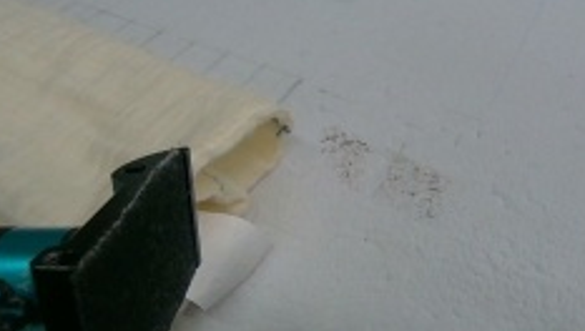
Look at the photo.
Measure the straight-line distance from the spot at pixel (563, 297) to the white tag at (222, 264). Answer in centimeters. 10.1 centimeters.
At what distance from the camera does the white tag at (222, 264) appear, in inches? 6.6 inches.
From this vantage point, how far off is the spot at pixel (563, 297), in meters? 0.152 meters.
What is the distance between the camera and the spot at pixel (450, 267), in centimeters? 16.3 centimeters.
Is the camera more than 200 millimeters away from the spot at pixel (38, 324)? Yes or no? No.
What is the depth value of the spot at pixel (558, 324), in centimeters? 14.6 centimeters.
